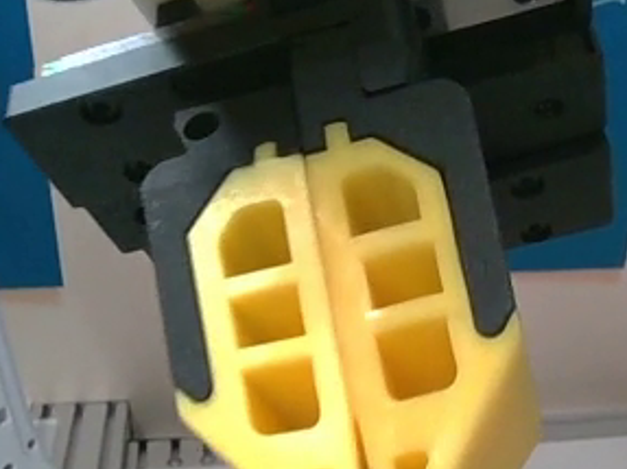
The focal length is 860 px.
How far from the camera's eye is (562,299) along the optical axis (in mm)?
850

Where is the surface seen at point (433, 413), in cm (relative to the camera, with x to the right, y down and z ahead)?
(1.6, 2.4, 11.2)

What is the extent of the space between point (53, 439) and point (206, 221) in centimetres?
70.2

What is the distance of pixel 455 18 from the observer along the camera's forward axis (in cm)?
15.1

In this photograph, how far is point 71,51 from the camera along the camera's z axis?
70.7cm

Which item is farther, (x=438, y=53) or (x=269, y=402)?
(x=438, y=53)

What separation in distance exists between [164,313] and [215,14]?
0.058 m

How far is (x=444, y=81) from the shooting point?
130 mm

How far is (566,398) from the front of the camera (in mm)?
903

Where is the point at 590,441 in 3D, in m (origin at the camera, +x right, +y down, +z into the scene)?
(0.264, 0.197, 0.784)

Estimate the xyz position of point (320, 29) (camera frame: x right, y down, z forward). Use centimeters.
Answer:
(0.1, -3.3, 14.5)

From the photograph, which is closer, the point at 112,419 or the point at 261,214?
the point at 261,214

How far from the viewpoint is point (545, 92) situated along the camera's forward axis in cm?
15.5

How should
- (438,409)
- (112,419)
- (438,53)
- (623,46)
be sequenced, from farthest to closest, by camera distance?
1. (112,419)
2. (623,46)
3. (438,53)
4. (438,409)

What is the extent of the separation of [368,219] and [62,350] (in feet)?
2.375

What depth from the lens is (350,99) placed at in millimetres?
134

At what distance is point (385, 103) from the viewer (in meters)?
0.132

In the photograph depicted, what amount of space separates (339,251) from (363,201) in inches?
0.40

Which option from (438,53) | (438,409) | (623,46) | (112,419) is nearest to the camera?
(438,409)

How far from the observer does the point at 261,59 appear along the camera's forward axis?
14.6 cm

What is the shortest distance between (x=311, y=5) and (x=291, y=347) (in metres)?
0.063
